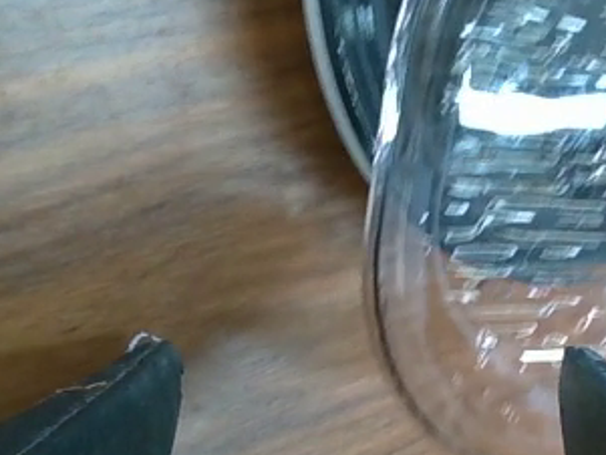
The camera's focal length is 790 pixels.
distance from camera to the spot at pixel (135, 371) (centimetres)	13.3
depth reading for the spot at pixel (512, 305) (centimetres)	16.4
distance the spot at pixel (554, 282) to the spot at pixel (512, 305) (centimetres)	1.1
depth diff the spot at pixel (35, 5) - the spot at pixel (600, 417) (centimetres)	2.3
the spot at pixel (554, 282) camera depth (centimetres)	16.7
